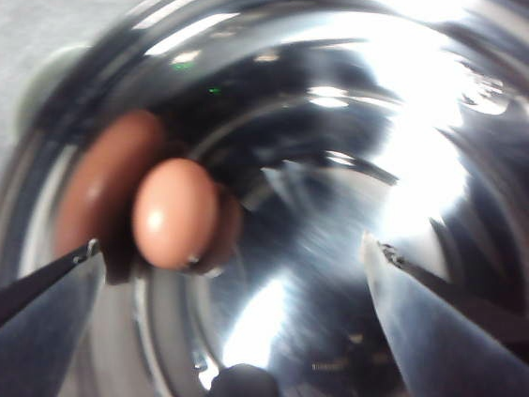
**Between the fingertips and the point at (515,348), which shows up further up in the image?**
the fingertips

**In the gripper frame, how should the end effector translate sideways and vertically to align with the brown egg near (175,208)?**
left 3.1 cm / down 2.3 cm

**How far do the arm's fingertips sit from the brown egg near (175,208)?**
9.5 cm

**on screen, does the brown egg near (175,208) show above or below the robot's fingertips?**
above

